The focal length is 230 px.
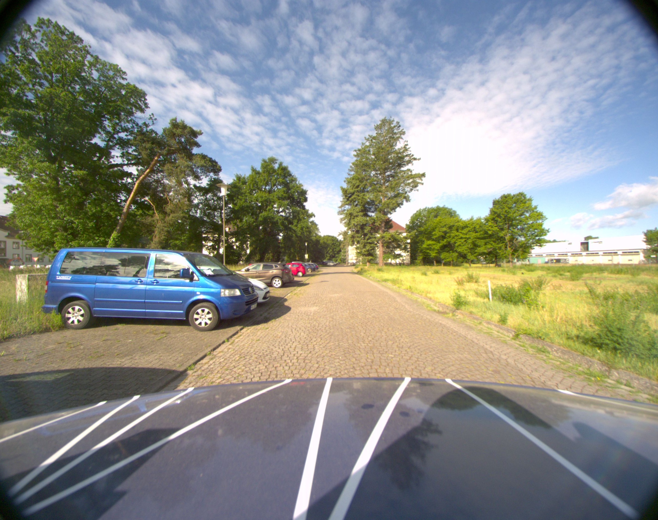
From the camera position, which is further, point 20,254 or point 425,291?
point 20,254

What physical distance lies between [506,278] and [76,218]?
4336 cm

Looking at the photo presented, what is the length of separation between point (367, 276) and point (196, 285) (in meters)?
21.1

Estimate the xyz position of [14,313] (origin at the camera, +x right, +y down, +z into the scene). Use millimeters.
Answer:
(-7553, 1213, 5528)

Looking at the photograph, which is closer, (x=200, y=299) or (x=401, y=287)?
(x=200, y=299)

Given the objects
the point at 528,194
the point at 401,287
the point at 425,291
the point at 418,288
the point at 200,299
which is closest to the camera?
the point at 200,299

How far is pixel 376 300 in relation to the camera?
32.2ft

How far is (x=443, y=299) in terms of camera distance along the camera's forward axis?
936 centimetres

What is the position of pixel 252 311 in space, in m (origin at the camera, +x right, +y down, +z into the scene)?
(-2.10, 1.32, 6.23)

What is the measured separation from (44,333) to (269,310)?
531 centimetres

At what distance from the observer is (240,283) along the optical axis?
258 inches

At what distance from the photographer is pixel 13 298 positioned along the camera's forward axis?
20.4 feet

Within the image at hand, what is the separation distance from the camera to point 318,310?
8.13 metres

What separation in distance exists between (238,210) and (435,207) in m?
53.1

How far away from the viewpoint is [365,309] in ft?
26.5

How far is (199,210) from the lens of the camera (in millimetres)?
40867

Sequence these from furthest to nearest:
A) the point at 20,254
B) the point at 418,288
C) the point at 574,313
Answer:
the point at 20,254, the point at 418,288, the point at 574,313

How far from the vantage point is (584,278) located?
18371 mm

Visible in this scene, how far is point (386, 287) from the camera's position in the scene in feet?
48.9

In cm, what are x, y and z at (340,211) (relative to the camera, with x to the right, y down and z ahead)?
(215, -1121, 5050)

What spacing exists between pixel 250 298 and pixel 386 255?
138 feet

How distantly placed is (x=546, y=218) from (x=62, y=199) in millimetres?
59194

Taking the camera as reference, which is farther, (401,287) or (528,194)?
(528,194)
